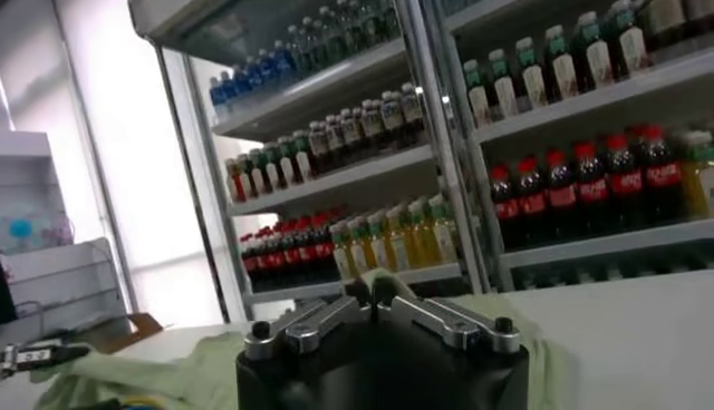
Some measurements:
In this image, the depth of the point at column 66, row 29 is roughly two hundred eighty-eight centimetres.
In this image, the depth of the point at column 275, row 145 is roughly one hundred thirty-eight centimetres.
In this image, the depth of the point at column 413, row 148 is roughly one hundred eleven centimetres.
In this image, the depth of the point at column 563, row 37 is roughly ninety-five centimetres.
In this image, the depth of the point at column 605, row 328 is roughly thirty-six centimetres.
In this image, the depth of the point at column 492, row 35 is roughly one hundred fifteen centimetres.
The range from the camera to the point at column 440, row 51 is one hundred one centimetres.
